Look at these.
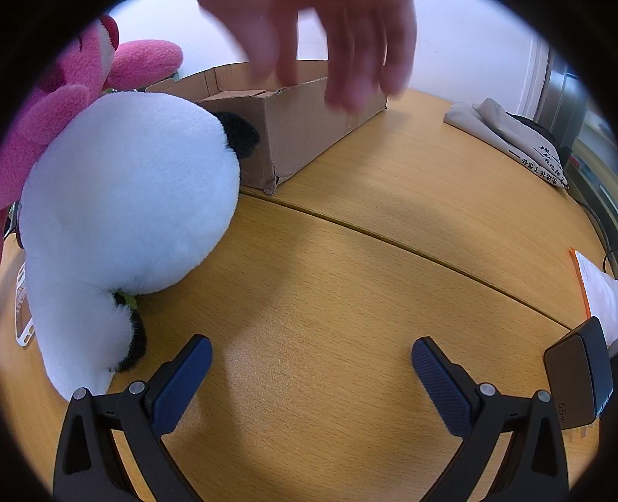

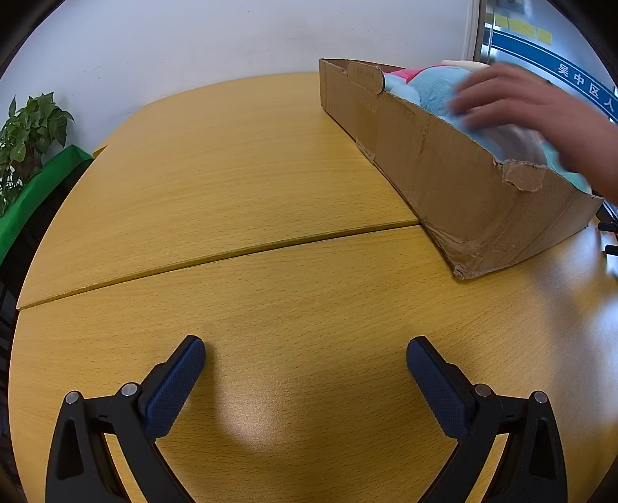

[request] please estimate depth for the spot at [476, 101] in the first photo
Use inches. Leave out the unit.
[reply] 19.7
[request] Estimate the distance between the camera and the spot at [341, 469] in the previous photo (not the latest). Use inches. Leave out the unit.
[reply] 3.0
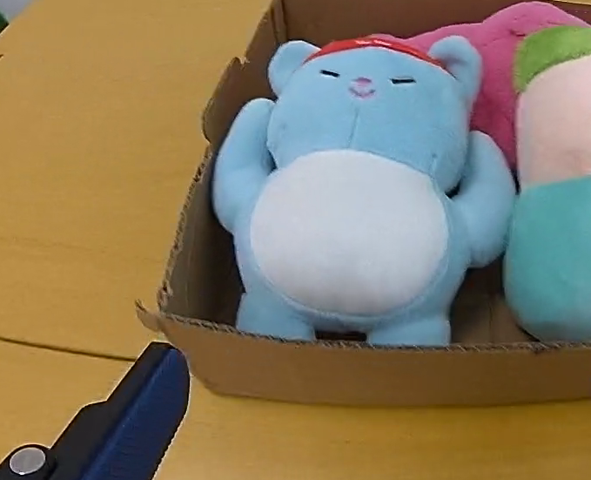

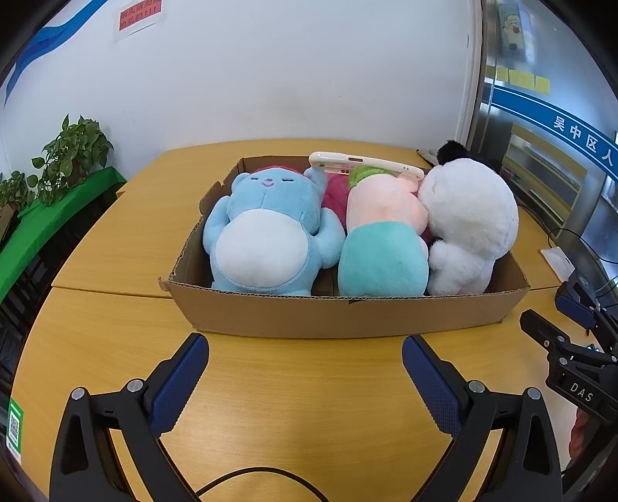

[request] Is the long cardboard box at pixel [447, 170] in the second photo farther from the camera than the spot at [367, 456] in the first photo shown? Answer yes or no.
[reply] Yes.
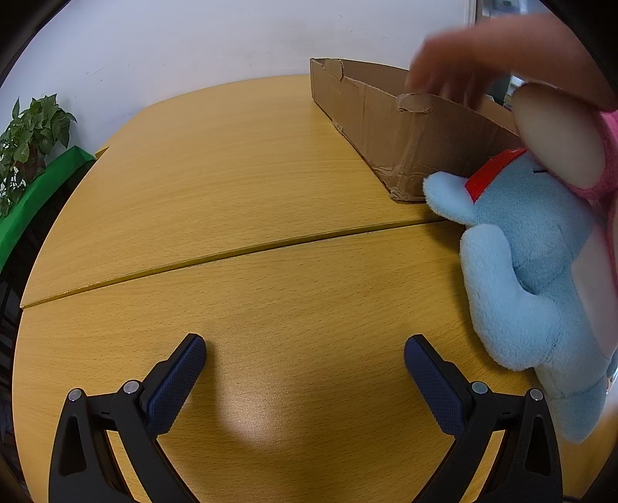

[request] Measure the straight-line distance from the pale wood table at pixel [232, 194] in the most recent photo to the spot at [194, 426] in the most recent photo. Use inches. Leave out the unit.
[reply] 6.3
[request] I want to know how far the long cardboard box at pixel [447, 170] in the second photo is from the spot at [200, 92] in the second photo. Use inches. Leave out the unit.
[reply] 27.0
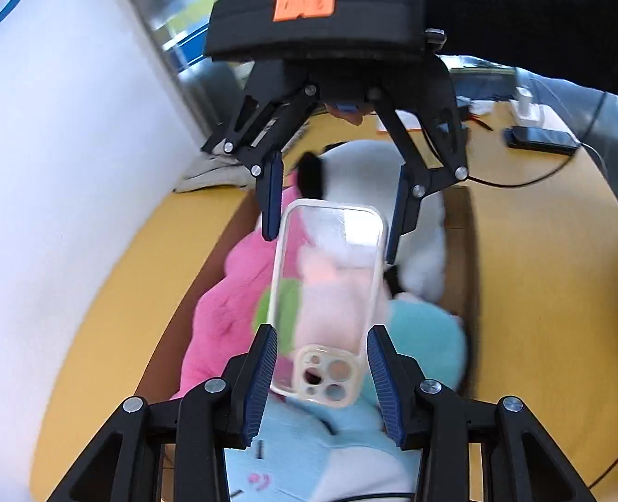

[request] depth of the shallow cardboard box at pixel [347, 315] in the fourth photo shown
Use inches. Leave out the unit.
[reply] 8.4
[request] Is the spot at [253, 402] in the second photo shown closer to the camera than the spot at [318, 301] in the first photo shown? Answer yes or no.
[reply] Yes.
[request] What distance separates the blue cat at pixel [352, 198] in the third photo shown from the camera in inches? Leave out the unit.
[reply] 9.7
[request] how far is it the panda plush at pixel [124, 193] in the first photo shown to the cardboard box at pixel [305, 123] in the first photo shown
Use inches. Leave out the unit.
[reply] 6.1
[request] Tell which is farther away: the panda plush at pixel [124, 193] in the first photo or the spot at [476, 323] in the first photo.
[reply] spot at [476, 323] in the first photo
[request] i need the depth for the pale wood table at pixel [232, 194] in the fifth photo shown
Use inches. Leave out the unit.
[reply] 7.0
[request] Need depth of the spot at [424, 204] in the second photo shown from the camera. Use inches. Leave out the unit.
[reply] 6.0
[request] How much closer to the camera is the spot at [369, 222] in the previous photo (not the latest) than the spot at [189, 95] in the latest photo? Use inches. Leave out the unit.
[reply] 25.7
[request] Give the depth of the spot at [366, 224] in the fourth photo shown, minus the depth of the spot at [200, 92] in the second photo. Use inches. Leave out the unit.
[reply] -11.1
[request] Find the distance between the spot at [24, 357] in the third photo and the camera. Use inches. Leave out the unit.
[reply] 13.0
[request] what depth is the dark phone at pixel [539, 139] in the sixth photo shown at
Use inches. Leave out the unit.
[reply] 16.5
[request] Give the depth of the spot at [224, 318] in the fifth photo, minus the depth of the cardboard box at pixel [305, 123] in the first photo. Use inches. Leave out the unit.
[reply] -2.2
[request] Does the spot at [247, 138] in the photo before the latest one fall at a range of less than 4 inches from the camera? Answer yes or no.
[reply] No.
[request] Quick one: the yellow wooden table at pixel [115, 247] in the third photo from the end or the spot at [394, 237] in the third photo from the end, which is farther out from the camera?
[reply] yellow wooden table at pixel [115, 247] in the third photo from the end
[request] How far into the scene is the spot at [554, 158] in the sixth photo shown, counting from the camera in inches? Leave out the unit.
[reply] 15.4
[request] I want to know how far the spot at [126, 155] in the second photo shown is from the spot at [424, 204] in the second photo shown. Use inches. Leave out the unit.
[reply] 15.3
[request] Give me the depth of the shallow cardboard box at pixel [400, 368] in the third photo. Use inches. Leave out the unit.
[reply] 9.4
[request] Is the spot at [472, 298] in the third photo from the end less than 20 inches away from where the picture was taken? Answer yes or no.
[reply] Yes.
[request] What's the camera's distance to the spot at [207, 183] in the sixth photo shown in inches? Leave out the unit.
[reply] 27.3
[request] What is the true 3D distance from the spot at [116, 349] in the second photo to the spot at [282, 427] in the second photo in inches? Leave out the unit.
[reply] 4.0
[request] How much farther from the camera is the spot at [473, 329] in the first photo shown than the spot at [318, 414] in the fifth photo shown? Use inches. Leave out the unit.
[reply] 0.9
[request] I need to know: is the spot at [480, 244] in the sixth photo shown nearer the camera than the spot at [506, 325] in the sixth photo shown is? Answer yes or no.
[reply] No.
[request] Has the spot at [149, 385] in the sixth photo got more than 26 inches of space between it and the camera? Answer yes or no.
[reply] No.
